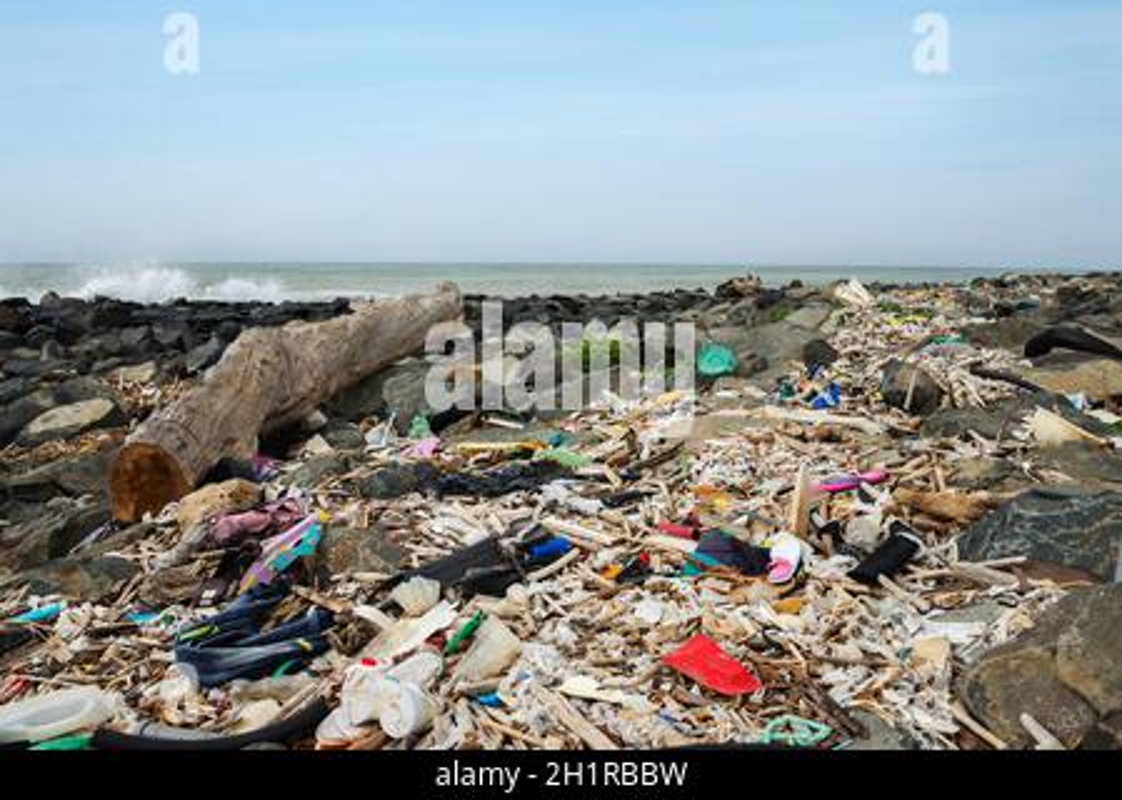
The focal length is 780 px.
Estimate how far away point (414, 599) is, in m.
4.324
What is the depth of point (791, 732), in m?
3.188
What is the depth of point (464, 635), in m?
3.935
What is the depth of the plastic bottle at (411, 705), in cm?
328.9
